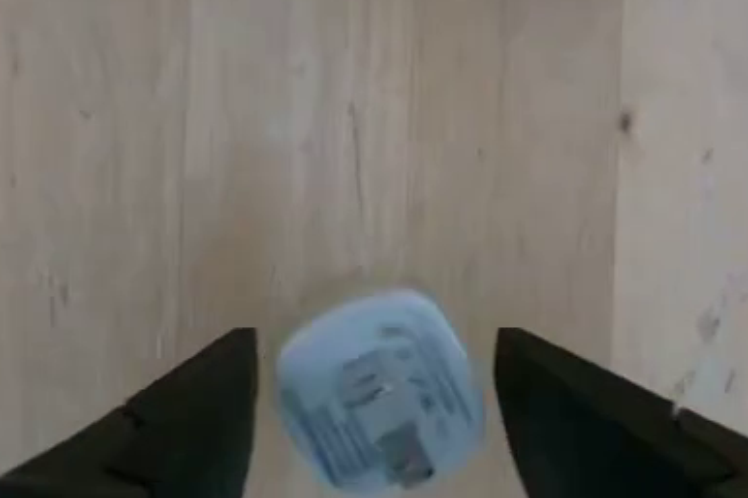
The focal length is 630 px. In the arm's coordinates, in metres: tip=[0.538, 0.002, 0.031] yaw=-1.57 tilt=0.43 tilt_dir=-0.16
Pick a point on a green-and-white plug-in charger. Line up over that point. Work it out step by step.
Green-and-white plug-in charger: at (382, 400)
Spot straight below the gripper: (377, 350)
Error right in the picture: about 0.000 m
Error up in the picture: about -0.008 m
Picture right, in the arm's axes = (cos(yaw), sin(yaw)) = (cos(-1.57), sin(-1.57)) = (0.001, -1.000)
Picture up, in the arm's axes = (-sin(yaw), cos(yaw)) = (1.000, 0.001)
Move = error right * picture right + error up * picture up = 0.000 * (0.001, -1.000) + (-0.008) * (1.000, 0.001) = (-0.008, 0.000) m
Target = tip + move = (0.538, 0.002) + (-0.008, 0.000) = (0.530, 0.002) m
Length of the move = sqrt((-0.008)^2 + 0.000^2) = 0.008 m
Lined up before moving (within 0.02 m)? 0.008 < 0.02, so yes
